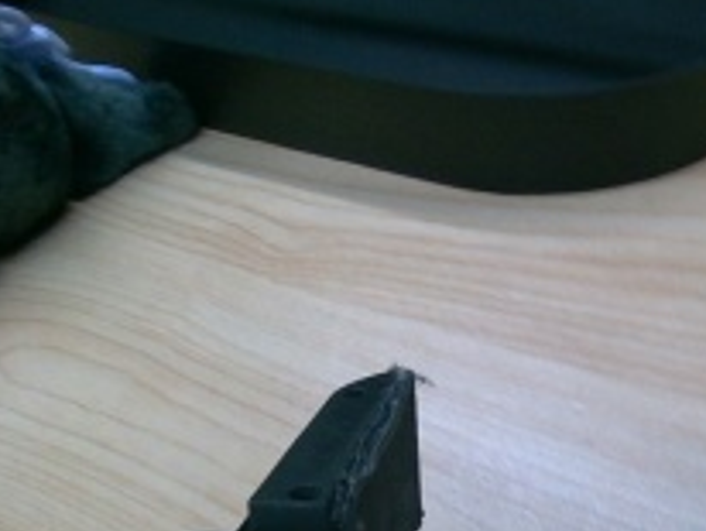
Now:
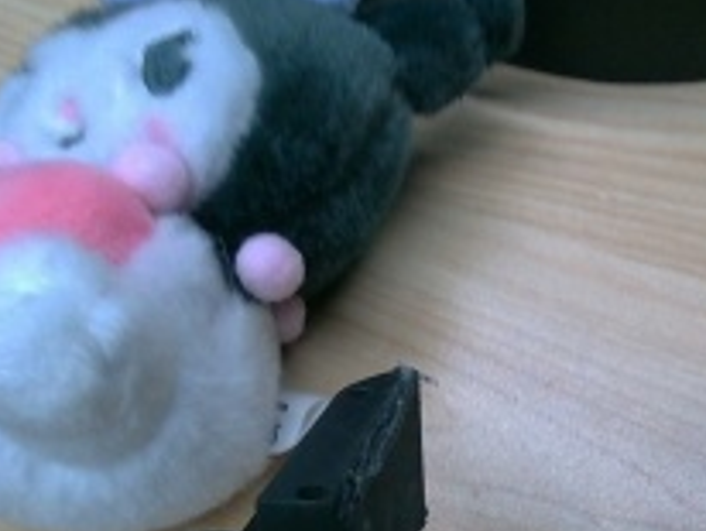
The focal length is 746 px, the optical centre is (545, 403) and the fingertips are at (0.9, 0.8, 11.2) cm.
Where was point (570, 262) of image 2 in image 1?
[464, 355]
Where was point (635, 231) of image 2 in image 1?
[525, 326]
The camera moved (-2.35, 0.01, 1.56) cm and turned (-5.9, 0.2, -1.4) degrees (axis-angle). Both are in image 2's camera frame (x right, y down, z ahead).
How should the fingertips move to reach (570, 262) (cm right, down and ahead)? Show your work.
Match in image 1: (464, 355)
Lens distortion: small
With the camera's turn undone = (464, 355) rotated by (5.9, -0.2, 1.4) degrees = (463, 275)
Parallax in x = 463 − 570 = -107 px
Pixels from centre = 463 − 545 = -82 px
Depth = (focal length × move right − pixels from centre × move ahead) ÷ parallax = (746 × (-2.35) − (-82) × 1.56) ÷ (-107) = (-1753.1 − (-127.92)) ÷ (-107) = -1625.18 ÷ (-107) = 15.2 cm
Right of the camera = (x − centre x) × depth ÷ focal length = (570 − 545) × 15.2 ÷ 746 = 0.5 cm
Down from the camera = (y − centre y) × depth ÷ focal length = (262 − 403) × 15.2 ÷ 746 = -2.9 cm
From the fingertips = (right, down, depth) − fingertips = (0.5, -2.9, 15.2) − (0.9, 0.8, 11.2) = (-0.4, -3.7, 4.0) cm
If I closed now, would that point be between the fingertips? no
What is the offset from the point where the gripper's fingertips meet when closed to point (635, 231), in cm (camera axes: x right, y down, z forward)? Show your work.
Match in image 1: (525, 326)
Lens distortion: small
With the camera's turn undone = (525, 326) rotated by (5.9, -0.2, 1.4) degrees = (525, 247)
Parallax in x = 525 − 635 = -110 px
Pixels from centre = 525 − 545 = -20 px
Depth = (focal length × move right − pixels from centre × move ahead) ÷ parallax = (746 × (-2.35) − (-20) × 1.56) ÷ (-110) = (-1753.1 − (-31.2)) ÷ (-110) = -1721.9 ÷ (-110) = 15.7 cm
Right of the camera = (x − centre x) × depth ÷ focal length = (635 − 545) × 15.7 ÷ 746 = 1.9 cm
Down from the camera = (y − centre y) × depth ÷ focal length = (231 − 403) × 15.7 ÷ 746 = -3.6 cm
From the fingertips = (right, down, depth) − fingertips = (1.9, -3.6, 15.7) − (0.9, 0.8, 11.2) = (1.0, -4.4, 4.5) cm
If I closed now, would that point be between the fingertips? no
